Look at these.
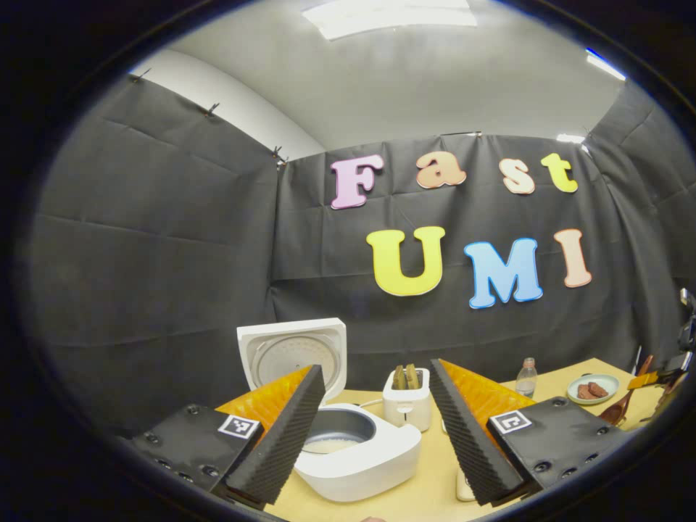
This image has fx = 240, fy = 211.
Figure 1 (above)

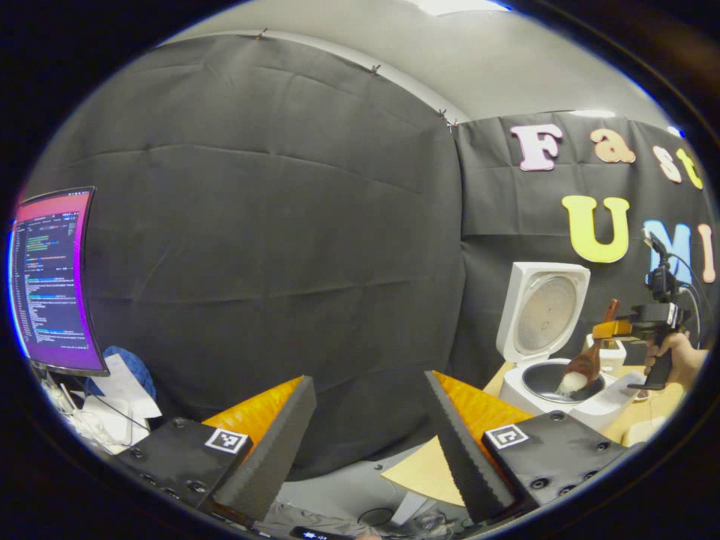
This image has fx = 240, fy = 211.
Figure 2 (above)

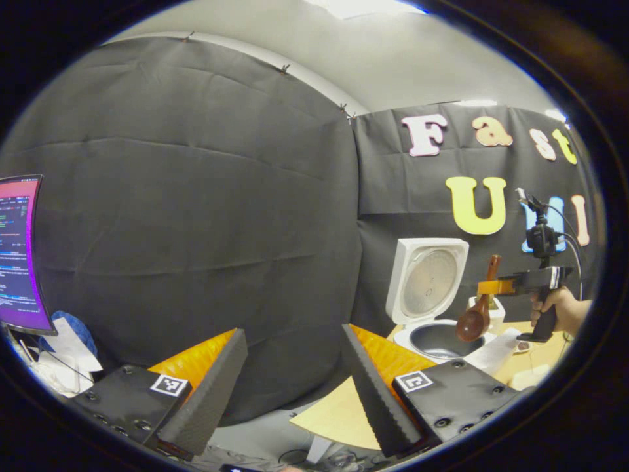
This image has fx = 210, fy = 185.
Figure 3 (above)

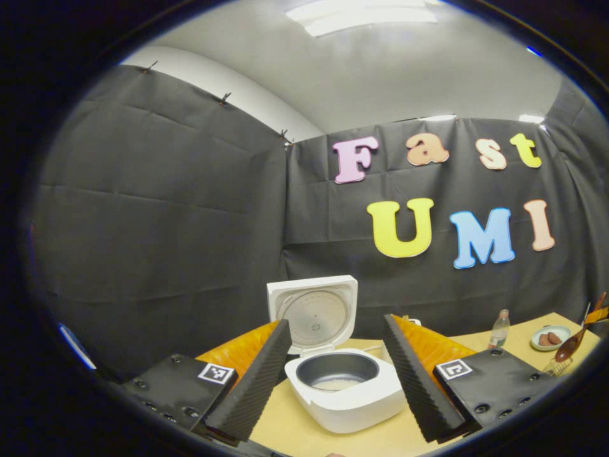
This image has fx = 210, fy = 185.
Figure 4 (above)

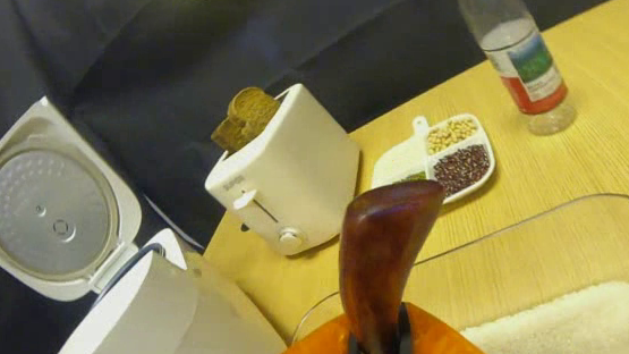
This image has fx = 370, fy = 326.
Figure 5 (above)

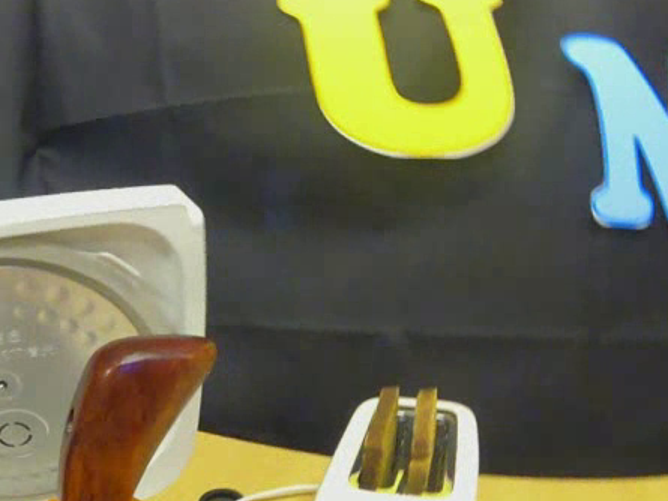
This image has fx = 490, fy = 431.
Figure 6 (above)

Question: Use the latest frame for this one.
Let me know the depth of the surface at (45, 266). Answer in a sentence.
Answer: The camera sees the surface at (45, 266) at a depth of 22.6 cm.

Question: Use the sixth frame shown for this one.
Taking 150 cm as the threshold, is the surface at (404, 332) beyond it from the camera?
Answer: Nope.

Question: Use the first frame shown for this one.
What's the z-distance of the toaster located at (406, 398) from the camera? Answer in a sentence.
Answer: The camera is separated from the toaster located at (406, 398) by 48.5 cm.

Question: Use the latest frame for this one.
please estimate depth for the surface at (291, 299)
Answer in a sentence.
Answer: Measured from the camera, the surface at (291, 299) is 77.5 cm away.

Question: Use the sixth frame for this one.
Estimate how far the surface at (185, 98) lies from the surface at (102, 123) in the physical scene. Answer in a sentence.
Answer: The estimated distance from the surface at (185, 98) to the surface at (102, 123) is 18.1 cm.

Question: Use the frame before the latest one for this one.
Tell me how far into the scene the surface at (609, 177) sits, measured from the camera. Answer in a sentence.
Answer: From the lens, the surface at (609, 177) is about 25.1 cm away.

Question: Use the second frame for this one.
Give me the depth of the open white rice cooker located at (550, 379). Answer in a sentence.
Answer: The camera sees the open white rice cooker located at (550, 379) at a depth of 38.5 cm.

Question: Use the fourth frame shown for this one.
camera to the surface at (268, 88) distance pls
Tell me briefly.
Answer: The surface at (268, 88) is at a depth of 236.9 cm.

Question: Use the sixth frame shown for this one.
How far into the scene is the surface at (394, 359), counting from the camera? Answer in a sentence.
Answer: Relative to the camera, the surface at (394, 359) sits at a depth of 75.7 cm.

